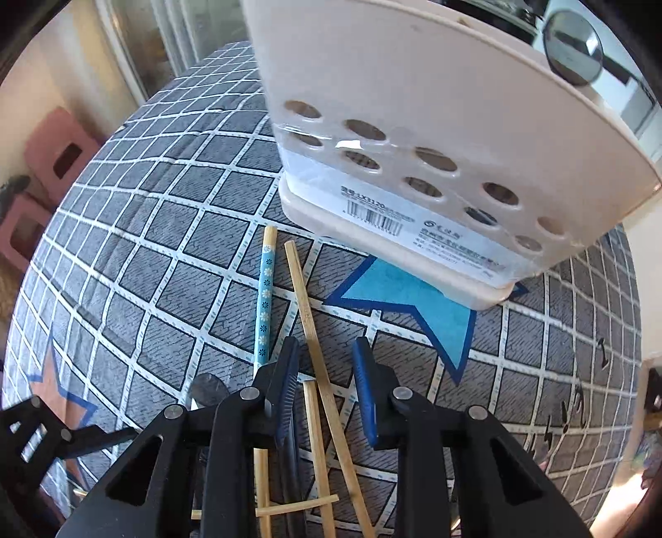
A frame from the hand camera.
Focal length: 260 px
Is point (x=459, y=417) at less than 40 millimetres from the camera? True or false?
false
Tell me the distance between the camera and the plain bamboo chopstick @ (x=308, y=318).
129 millimetres
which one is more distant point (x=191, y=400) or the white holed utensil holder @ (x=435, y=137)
point (x=191, y=400)
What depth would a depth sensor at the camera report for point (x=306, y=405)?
114 millimetres
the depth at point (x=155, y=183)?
170 millimetres
